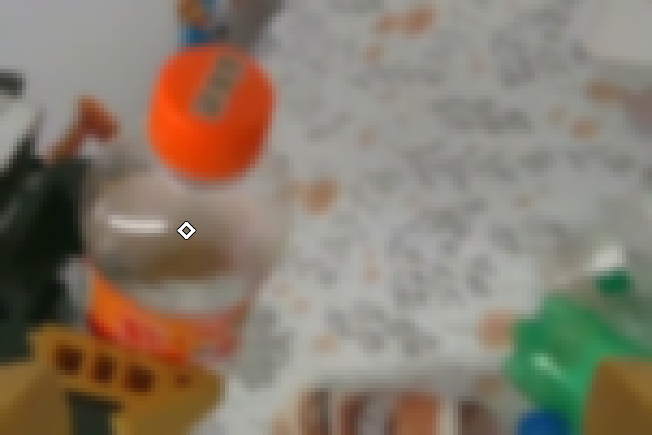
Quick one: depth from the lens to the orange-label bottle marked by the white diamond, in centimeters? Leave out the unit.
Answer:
20.0
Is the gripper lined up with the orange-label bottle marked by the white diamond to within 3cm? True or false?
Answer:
false
